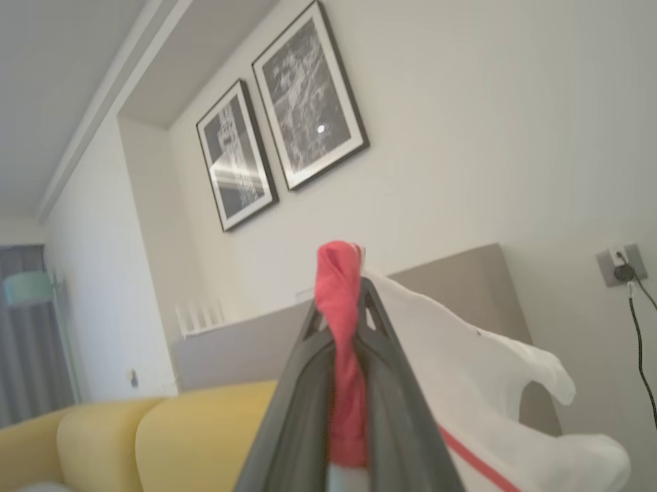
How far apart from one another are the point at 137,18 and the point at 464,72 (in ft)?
4.689

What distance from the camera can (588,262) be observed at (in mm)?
756

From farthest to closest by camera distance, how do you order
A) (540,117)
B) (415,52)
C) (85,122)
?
1. (85,122)
2. (415,52)
3. (540,117)

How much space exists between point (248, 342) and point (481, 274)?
0.864 m

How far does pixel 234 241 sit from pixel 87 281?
50.80 inches

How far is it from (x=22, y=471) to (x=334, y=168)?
7.798ft

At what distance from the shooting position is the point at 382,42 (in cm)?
110.4

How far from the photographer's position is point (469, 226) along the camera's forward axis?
0.938m

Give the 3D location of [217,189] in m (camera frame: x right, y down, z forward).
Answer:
(-0.553, -0.283, 1.713)

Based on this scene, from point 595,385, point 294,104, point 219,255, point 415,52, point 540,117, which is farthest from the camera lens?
point 219,255

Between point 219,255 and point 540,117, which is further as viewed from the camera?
point 219,255

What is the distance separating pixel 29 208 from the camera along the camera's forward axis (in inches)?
110.21

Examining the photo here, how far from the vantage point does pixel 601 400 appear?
71.8cm

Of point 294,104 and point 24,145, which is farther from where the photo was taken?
point 24,145

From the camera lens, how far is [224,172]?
5.489 ft

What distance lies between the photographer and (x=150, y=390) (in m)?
1.726

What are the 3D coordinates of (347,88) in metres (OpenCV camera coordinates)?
(0.066, -0.547, 1.174)

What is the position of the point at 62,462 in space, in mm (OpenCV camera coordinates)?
(-1435, 1167, 1734)

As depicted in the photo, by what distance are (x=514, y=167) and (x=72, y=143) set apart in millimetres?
2486

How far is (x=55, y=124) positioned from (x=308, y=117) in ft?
5.636

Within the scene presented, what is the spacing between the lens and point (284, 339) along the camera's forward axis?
3.674 feet

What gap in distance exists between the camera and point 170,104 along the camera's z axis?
181.2cm
